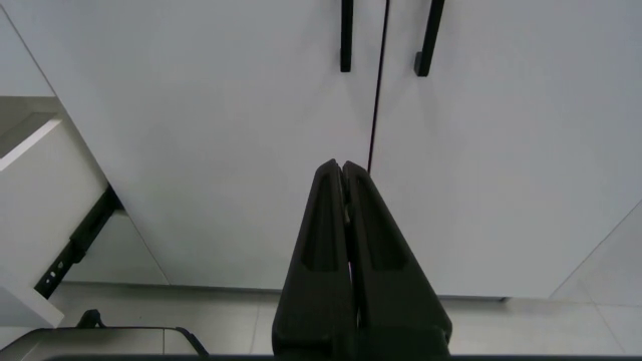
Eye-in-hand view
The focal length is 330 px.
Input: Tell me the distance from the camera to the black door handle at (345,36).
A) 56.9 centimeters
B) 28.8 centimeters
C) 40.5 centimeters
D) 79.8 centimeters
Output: B
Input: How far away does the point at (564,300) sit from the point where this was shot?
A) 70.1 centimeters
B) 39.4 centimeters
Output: A
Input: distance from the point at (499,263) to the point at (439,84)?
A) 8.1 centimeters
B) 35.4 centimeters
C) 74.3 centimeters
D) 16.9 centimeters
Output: B
